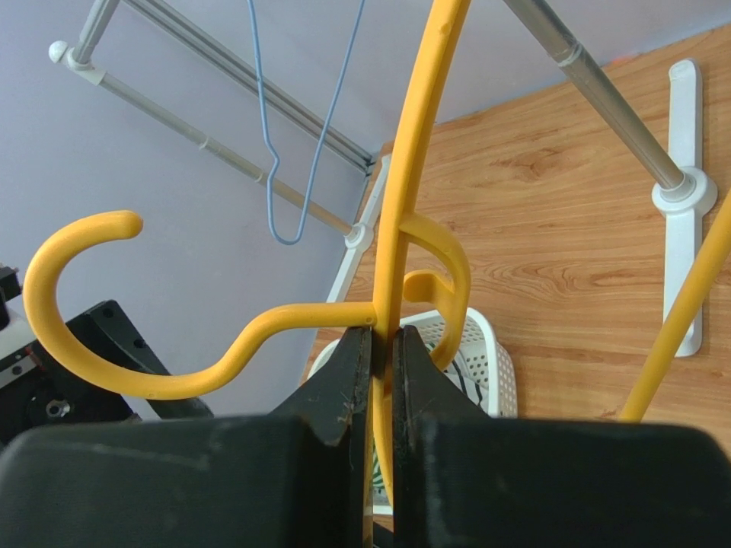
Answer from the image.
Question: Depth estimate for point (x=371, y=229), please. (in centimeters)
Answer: 97.9 cm from the camera.

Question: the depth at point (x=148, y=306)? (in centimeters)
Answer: 86.8 cm from the camera.

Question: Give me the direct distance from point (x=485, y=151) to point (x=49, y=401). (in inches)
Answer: Best guess: 27.8 in.

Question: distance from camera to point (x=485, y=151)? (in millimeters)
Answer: It's roughly 827 mm from the lens.

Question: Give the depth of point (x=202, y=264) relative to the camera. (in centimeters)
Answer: It's about 92.8 cm away.

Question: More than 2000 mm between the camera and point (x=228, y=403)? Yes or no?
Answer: no

